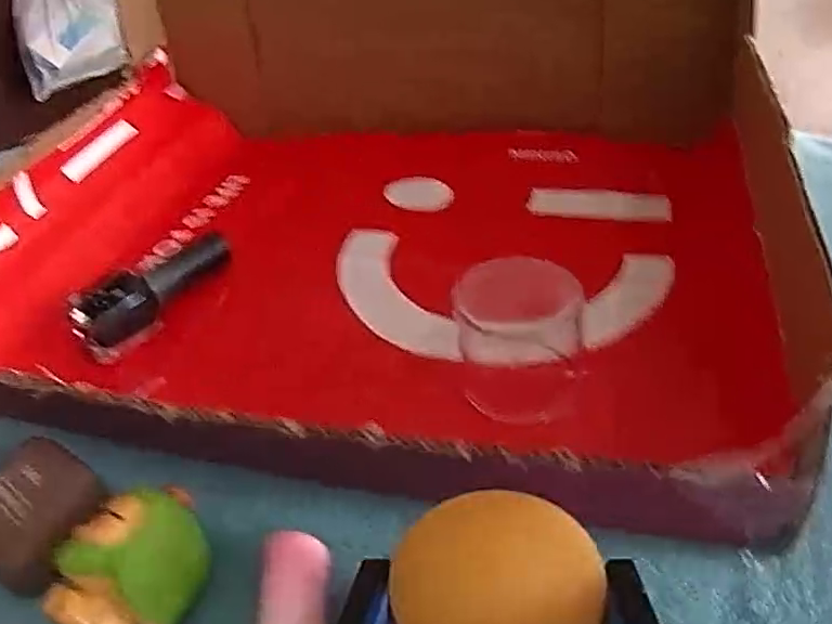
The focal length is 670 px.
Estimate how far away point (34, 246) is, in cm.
27.2
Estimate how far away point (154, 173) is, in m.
0.329
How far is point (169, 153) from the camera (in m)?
0.340
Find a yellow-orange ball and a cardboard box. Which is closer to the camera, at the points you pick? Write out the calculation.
Yellow-orange ball: at (495, 575), depth: about 10.9 cm
Cardboard box: at (568, 56), depth: about 31.5 cm
Depths: 10.9 < 31.5
Answer: yellow-orange ball
